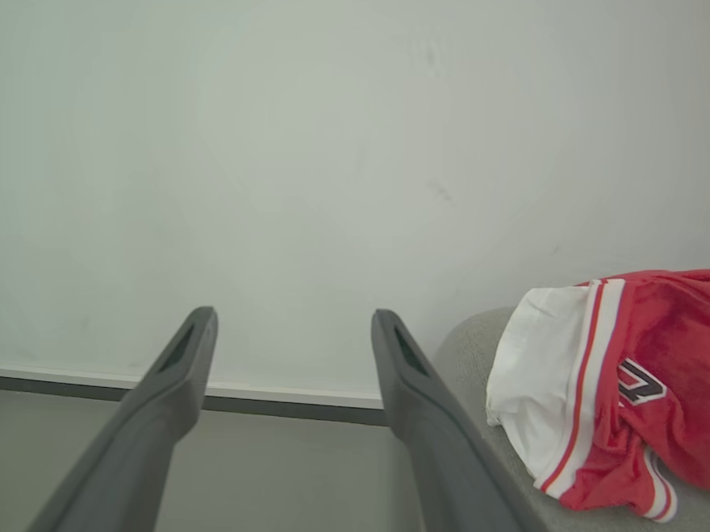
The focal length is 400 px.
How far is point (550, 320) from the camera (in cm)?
28.1
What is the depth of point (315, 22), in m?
0.464
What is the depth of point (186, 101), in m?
0.533
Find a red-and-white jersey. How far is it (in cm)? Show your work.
Pixel: (653, 370)
Opposite edges: (651, 272), (651, 517)
Size in pixels = 517 - 272 = 245 px
Actual size ~ 14.5 cm
Distance = focal length * actual size / size in pixels = 400 * 14.5 / 245 = 23.7 cm
